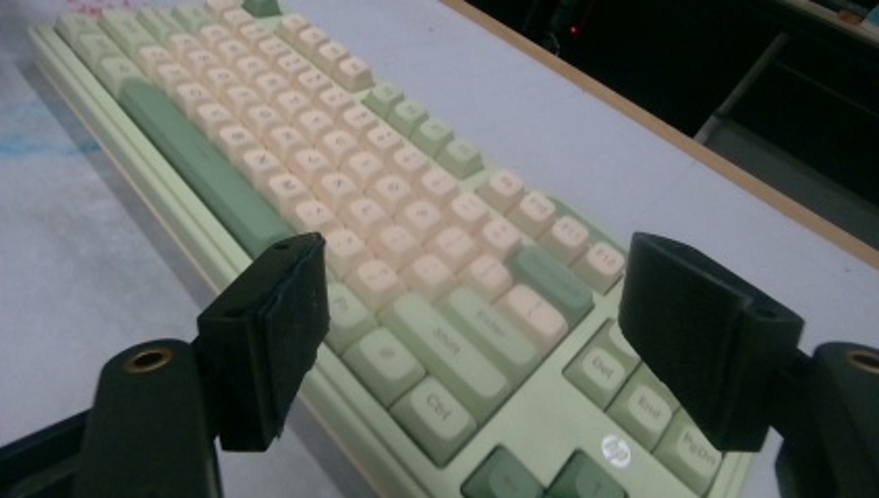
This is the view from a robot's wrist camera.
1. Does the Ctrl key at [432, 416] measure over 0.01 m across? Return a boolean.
true
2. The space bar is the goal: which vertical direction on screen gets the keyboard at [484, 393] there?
up
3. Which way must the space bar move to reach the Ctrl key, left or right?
right
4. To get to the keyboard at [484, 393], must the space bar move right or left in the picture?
right
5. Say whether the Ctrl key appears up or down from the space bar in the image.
down
